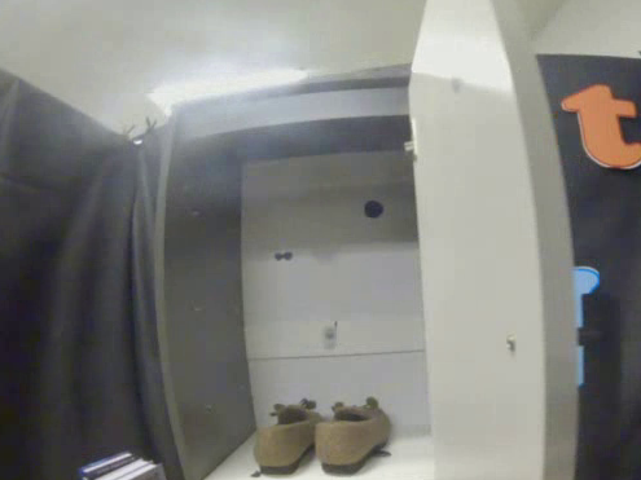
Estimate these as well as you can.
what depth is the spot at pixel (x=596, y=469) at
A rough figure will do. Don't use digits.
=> seven hundred six millimetres
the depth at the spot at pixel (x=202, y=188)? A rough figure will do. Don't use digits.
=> six hundred ninety-five millimetres
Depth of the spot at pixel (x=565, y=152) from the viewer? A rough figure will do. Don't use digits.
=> nine hundred three millimetres
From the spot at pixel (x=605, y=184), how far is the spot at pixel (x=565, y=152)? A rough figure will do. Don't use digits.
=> one hundred thirty-six millimetres
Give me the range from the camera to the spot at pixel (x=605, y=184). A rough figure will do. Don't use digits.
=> eight hundred thirty-eight millimetres
